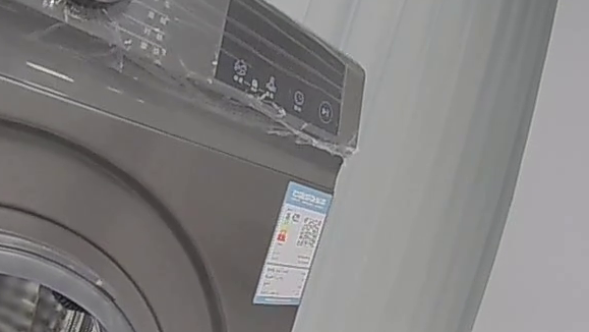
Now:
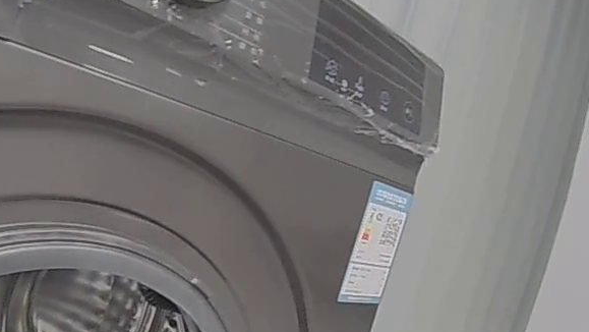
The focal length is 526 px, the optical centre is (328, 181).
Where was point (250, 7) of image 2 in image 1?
[153, 7]
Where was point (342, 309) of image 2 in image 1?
[259, 310]
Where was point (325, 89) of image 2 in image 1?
[232, 89]
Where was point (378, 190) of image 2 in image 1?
[294, 191]
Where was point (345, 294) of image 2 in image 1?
[261, 296]
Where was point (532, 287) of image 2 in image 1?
[478, 286]
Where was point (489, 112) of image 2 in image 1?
[433, 113]
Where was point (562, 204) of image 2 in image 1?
[507, 203]
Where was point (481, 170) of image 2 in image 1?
[425, 170]
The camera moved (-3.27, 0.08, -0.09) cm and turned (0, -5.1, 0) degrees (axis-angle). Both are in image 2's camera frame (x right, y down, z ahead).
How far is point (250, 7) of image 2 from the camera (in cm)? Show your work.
Match in image 1: (153, 7)
Lens distortion: too large to triangulate
Estimated depth ~ 32.3 cm
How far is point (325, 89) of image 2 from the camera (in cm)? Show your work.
Match in image 1: (232, 89)
Lens distortion: small
Corrected for the turn = (232, 89) rotated by (0, 5.1, 0) degrees = (280, 90)
Parallax in x = 280 - 325 = -45 px
Pixels from centre = 280 - 328 = -48 px
Depth = (focal length * move right - pixels from centre * move ahead) / parallax = (526 * (-3.27) - (-48) * (-0.09)) / (-45) = (-1720.02 - 4.32) / (-45) = -1724.34 / (-45) = 38.3 cm
